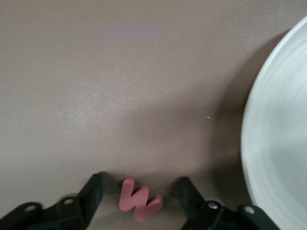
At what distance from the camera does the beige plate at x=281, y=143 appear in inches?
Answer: 5
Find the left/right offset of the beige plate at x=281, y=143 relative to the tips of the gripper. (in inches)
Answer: right 4
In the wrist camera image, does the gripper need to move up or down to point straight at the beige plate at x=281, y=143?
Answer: up
